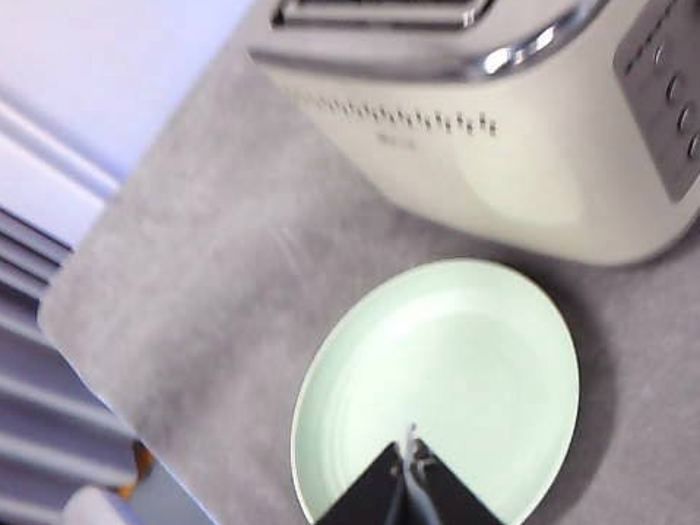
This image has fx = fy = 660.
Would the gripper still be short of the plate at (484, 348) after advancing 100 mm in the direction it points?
Yep.
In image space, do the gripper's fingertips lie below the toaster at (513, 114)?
Yep.
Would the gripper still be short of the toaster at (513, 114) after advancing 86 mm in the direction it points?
Yep.
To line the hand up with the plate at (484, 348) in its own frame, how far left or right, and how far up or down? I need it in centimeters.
4.9 cm right and 9.1 cm down.
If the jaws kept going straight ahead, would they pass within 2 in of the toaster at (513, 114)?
Nope.
